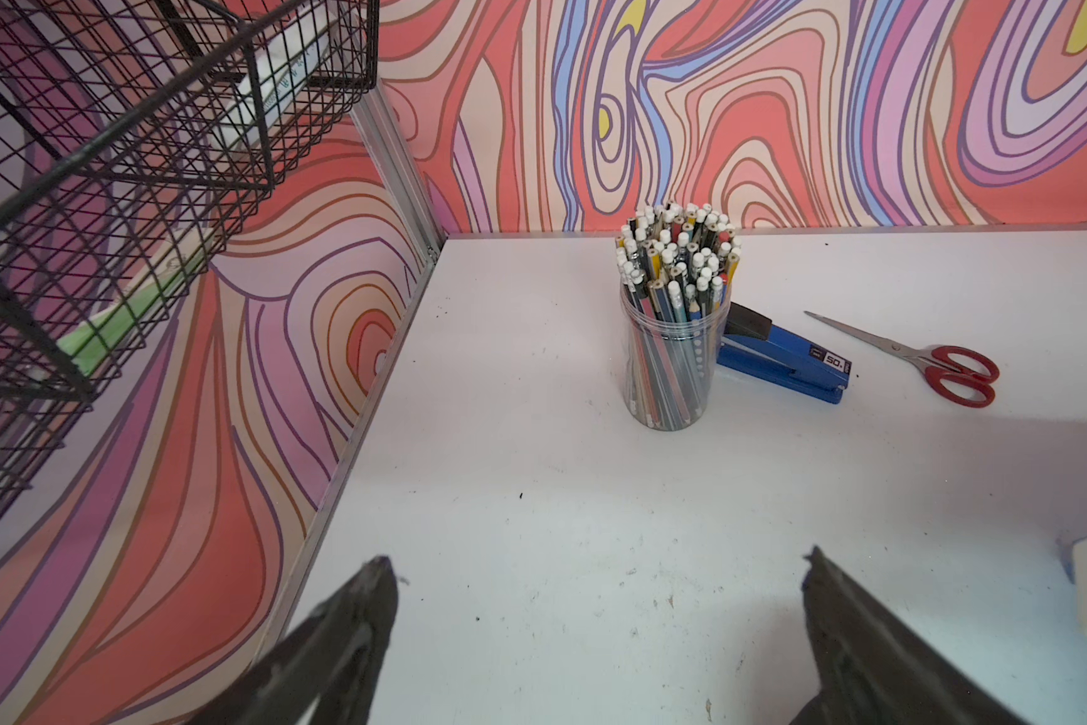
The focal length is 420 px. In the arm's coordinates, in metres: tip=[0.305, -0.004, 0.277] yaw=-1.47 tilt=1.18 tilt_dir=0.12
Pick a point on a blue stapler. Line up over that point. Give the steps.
Blue stapler: pixel (764, 352)
Where the gripper would land: (613, 682)
Gap right in the image ≈ 0.157 m
Gap up in the image ≈ 0.236 m
Image right, in the arm's axes = (cos(yaw), sin(yaw)) = (cos(-1.47), sin(-1.47)) = (0.101, -0.995)
Image up, in the arm's axes = (-sin(yaw), cos(yaw)) = (0.995, 0.101)
Move = gap right * image right + gap up * image up = 0.157 * (0.101, -0.995) + 0.236 * (0.995, 0.101) = (0.251, -0.132) m
New position = tip + move = (0.305, -0.004) + (0.251, -0.132) = (0.556, -0.136) m
Length of the move = sqrt(0.251^2 + (-0.132)^2) = 0.284 m
Already lined up (within 0.02 m)? 0.284 >= 0.02, so no
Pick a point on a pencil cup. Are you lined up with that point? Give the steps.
Pencil cup: pixel (668, 349)
Where the gripper would land: (613, 682)
Gap right in the image ≈ 0.050 m
Gap up in the image ≈ 0.181 m
Image right, in the arm's axes = (cos(yaw), sin(yaw)) = (cos(-1.47), sin(-1.47)) = (0.101, -0.995)
Image up, in the arm's axes = (-sin(yaw), cos(yaw)) = (0.995, 0.101)
Move = gap right * image right + gap up * image up = 0.050 * (0.101, -0.995) + 0.181 * (0.995, 0.101) = (0.185, -0.031) m
New position = tip + move = (0.305, -0.004) + (0.185, -0.031) = (0.490, -0.035) m
Length of the move = sqrt(0.185^2 + (-0.031)^2) = 0.188 m
Lined up (within 0.02 m)? 0.188 >= 0.02, so no
